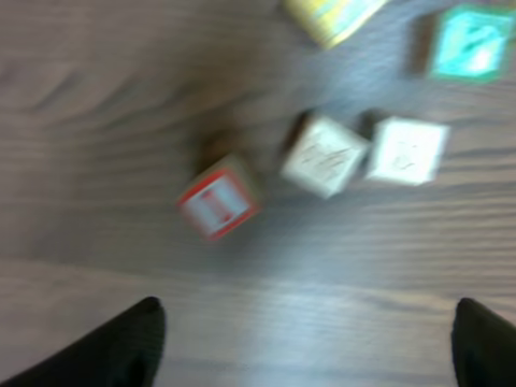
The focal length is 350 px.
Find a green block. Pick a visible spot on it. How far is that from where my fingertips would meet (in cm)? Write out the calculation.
Where the fingertips would meet: at (299, 317), depth ~ 9.5 cm
Green block: at (475, 33), depth ~ 15.2 cm
Ahead = object depth - fingertip depth = 15.2 - 9.5 = 5.7 cm
Right of the fingertips ~ 7.7 cm
Down from the fingertips ~ -10.4 cm
Straight-line distance = sqrt(ahead**2 + right**2 + down**2) = sqrt(5.7**2 + 7.7**2 + (-10.4)**2) = 14.1 cm
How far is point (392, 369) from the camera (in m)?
0.260
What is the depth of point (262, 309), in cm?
23.9
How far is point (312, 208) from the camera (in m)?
0.214
